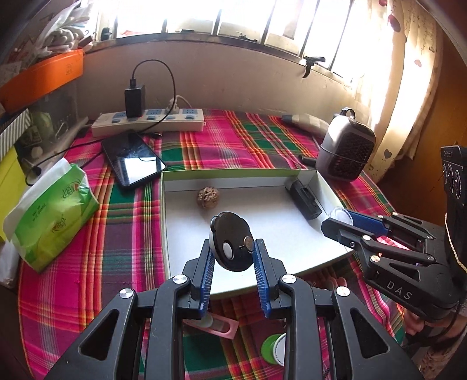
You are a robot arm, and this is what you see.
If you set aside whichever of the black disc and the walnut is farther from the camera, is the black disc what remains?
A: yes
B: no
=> A
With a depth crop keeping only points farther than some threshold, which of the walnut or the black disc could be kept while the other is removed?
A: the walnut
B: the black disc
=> A
